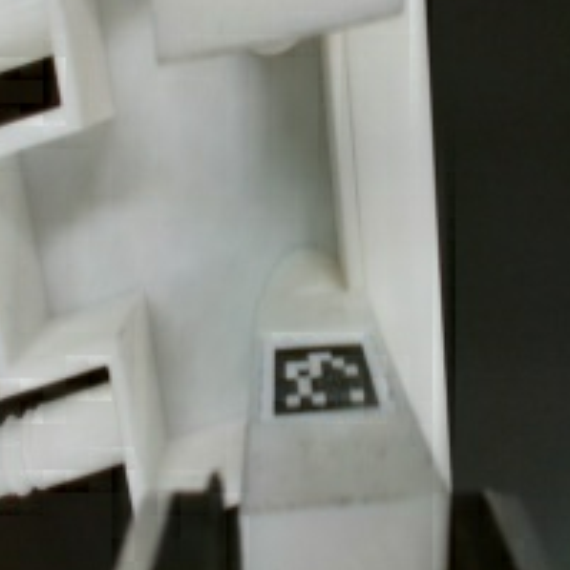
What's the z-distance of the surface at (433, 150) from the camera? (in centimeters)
approximately 14.5 centimeters
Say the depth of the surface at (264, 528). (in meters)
approximately 0.061 meters
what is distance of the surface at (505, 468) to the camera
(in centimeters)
approximately 16.3 centimeters
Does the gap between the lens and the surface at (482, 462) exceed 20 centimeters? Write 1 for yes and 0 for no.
0
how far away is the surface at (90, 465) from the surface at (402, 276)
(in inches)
approximately 3.9 inches
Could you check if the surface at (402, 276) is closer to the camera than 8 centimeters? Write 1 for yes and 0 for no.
0
